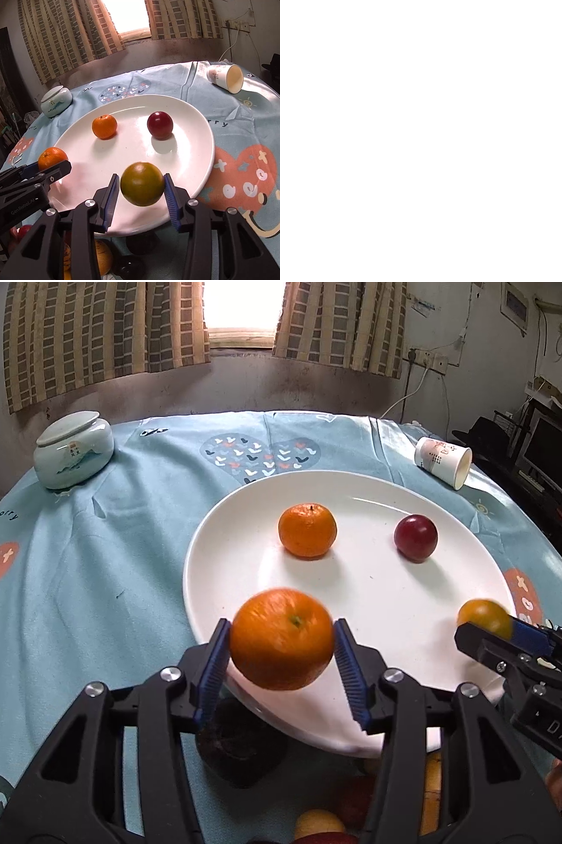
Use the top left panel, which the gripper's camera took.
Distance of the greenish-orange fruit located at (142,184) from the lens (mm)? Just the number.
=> 99
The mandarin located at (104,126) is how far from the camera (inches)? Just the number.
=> 8.6
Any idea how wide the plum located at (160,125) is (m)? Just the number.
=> 0.038
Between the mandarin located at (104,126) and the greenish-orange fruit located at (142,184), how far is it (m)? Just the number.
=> 0.146
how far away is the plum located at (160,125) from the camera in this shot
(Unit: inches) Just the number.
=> 7.3
